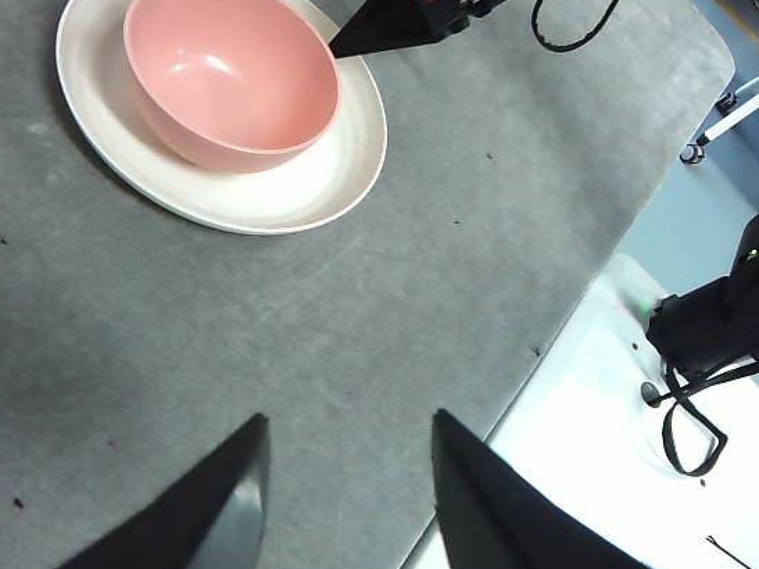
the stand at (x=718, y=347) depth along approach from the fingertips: 317 millimeters
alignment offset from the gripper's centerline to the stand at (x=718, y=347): right by 269 millimeters and down by 140 millimeters
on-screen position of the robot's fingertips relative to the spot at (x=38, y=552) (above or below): above
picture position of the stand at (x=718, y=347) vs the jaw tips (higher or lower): higher
